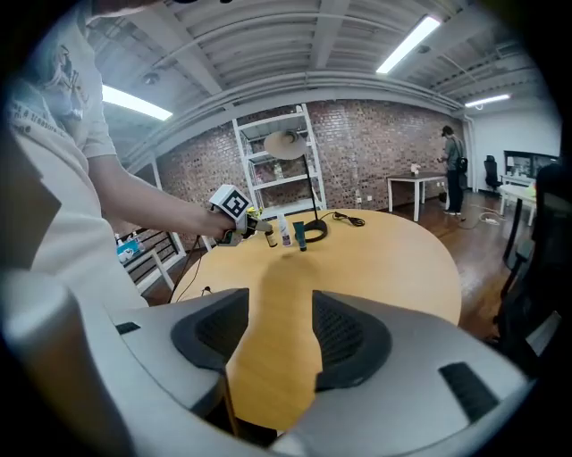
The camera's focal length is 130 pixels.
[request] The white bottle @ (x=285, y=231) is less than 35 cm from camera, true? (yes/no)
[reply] No
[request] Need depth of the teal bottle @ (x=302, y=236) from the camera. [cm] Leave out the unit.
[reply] 46.0
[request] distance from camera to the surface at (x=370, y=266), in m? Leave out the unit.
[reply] 0.312
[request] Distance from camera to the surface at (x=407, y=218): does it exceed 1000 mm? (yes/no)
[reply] Yes
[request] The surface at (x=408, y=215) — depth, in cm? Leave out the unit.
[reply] 200.4
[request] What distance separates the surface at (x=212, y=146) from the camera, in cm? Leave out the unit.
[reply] 222.3
